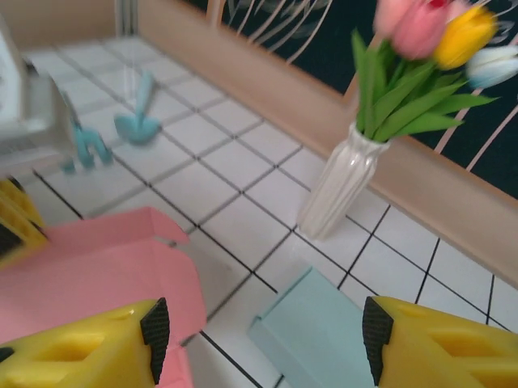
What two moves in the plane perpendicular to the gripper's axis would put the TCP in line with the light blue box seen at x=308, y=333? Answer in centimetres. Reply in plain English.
Aligning the claw with the light blue box seen at x=308, y=333 in the gripper's frame takes 5.0 cm to the right and 20.4 cm down.
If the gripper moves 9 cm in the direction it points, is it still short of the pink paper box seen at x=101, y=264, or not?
Yes.
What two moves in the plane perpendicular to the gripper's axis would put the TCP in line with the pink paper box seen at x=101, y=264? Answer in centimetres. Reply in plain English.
The gripper should go 12.9 cm to the left and 9.0 cm down.
